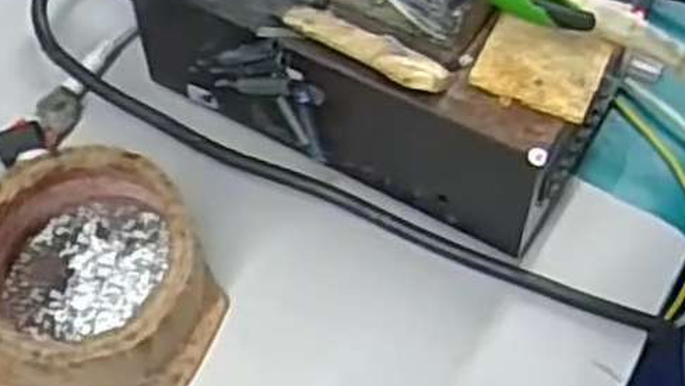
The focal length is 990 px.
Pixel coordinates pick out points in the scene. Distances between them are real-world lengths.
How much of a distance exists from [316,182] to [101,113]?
10.3 centimetres

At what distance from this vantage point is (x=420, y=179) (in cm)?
37.9

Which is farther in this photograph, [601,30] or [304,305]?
[304,305]

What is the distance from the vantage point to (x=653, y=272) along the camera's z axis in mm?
394

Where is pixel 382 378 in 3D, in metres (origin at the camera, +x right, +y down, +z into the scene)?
(0.015, 0.069, 0.368)

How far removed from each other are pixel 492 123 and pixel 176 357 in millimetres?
147

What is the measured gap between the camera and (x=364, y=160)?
387 mm

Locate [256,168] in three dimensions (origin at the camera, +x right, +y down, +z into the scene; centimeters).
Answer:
(-3.6, -1.0, 41.3)

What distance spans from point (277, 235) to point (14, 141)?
11.8 cm

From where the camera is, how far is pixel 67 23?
1.483 ft

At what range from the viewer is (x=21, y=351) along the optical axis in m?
0.34

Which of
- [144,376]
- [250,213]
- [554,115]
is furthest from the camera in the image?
[250,213]

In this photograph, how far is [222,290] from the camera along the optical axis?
0.39m

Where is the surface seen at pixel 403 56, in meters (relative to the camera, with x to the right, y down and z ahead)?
(0.021, -0.047, 0.340)

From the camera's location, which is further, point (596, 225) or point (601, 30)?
point (596, 225)

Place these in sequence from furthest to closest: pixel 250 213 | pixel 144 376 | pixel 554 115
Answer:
pixel 250 213, pixel 144 376, pixel 554 115

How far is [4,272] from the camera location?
1.270 ft

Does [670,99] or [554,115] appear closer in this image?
[554,115]

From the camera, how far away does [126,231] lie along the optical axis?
0.40 metres

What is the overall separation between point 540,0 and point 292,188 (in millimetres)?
135

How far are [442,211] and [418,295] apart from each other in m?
0.03

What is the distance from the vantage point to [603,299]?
38.4 cm

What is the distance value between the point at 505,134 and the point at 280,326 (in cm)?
11.7
